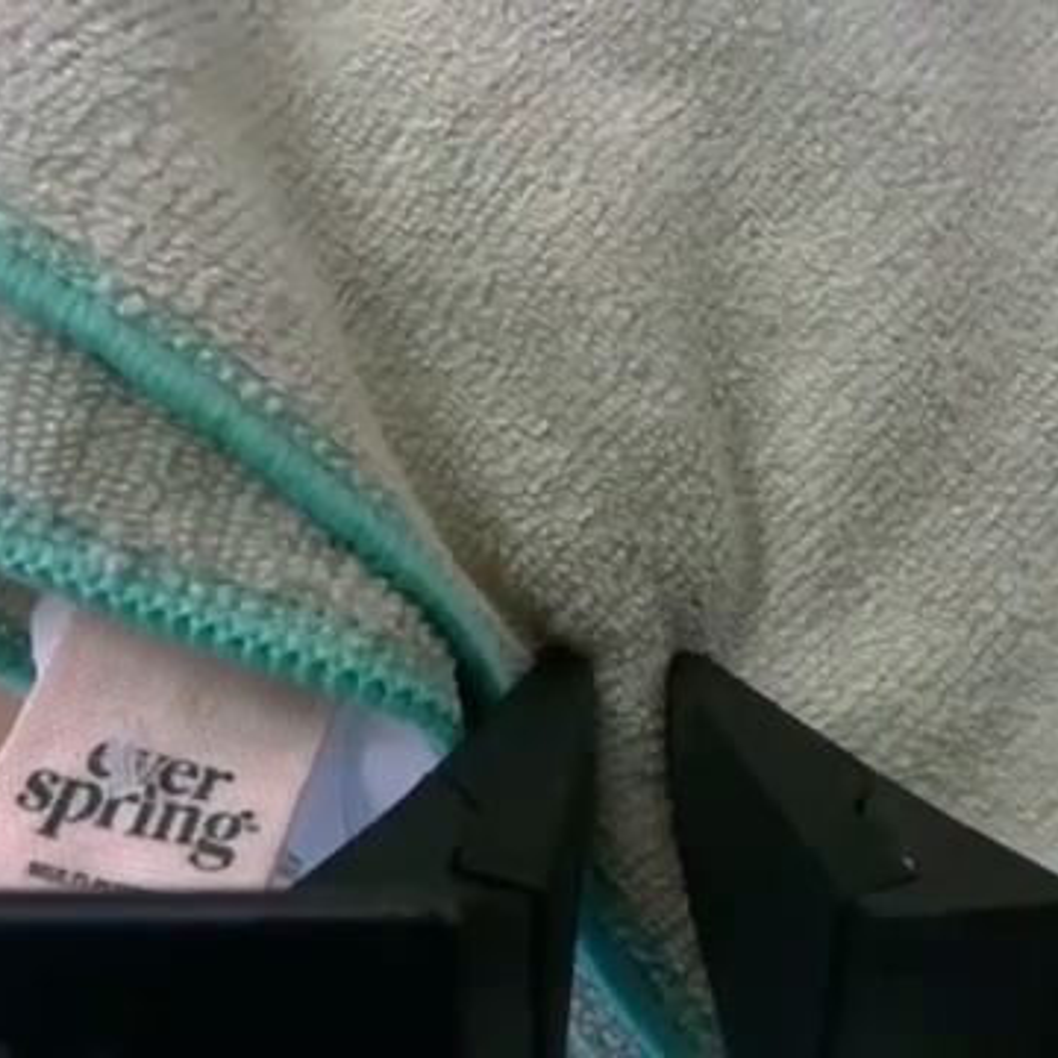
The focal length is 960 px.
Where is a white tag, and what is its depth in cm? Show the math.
Location: (145, 780)
Edges: (7, 744), (283, 845)
Apparent size = sqrt((283 - 7)**2 + (845 - 744)**2) = 294 px
True size ~ 2.7 cm
Depth = focal length * true size / apparent size = 960 * 2.7 / 294 = 8.8 cm
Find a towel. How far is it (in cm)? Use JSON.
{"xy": [871, 348], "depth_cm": 10.4}
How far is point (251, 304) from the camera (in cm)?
8.0
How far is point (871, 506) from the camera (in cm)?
10.2
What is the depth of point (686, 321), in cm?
10.2
